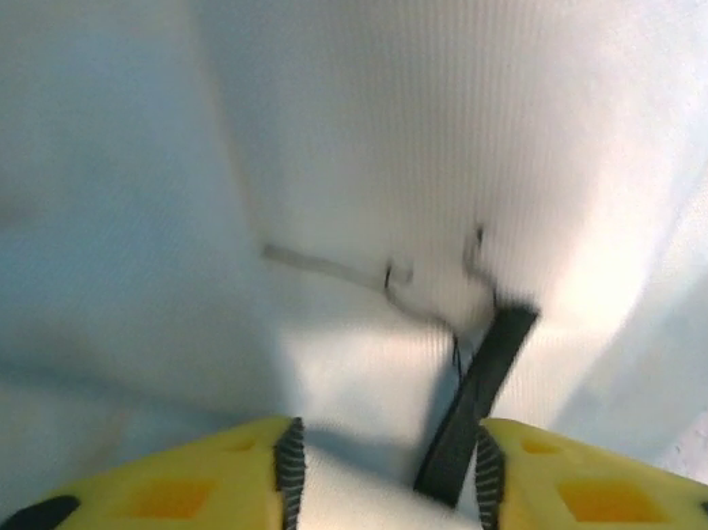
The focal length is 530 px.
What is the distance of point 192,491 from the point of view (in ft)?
0.241

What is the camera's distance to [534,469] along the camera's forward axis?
70 mm

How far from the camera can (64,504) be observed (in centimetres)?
6.5

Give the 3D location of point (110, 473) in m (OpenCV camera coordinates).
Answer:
(-0.032, 0.028, 0.072)

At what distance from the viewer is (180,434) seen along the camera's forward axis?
3.72 inches

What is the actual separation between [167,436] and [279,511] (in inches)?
0.96

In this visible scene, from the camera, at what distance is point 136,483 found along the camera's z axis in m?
0.070

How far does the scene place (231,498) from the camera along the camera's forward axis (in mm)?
66

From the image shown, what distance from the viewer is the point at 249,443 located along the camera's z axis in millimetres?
80

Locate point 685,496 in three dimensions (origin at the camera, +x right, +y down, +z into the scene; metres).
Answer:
(0.040, 0.028, 0.062)

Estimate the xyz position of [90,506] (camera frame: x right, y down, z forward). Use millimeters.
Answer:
(-31, 28, 64)

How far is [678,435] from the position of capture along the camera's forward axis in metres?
0.222

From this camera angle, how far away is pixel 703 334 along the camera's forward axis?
209 mm
